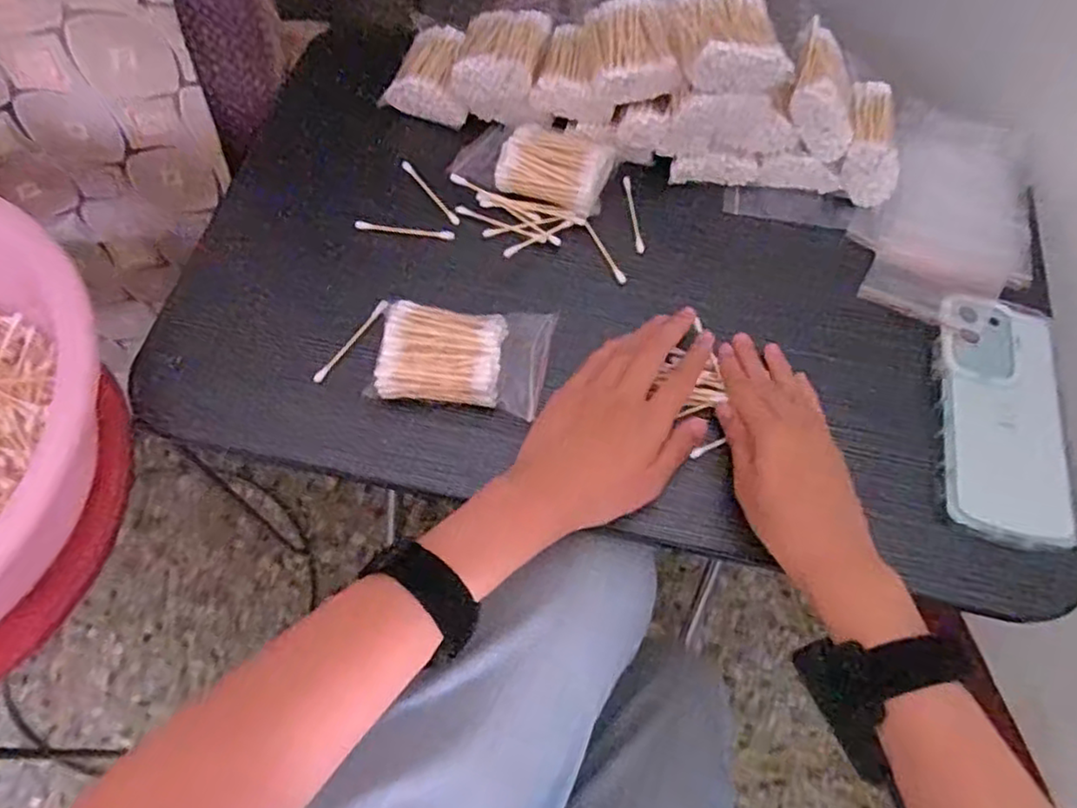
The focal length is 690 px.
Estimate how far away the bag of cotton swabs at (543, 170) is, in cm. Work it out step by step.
Edges: (458, 152), (600, 195)
Physical size ~ 10.7 cm
Size in the image = sqrt((600 - 458)**2 + (195 - 152)**2) = 148 px
Distance = focal length * physical size / size in the image = 690 * 10.7 / 148 = 49.9 cm
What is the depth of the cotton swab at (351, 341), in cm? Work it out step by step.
Edges: (388, 301), (314, 383)
Physical size ~ 7.2 cm
Size in the image = sqrt((388 - 314)**2 + (383 - 301)**2) = 110 px
Distance = focal length * physical size / size in the image = 690 * 7.2 / 110 = 45.2 cm
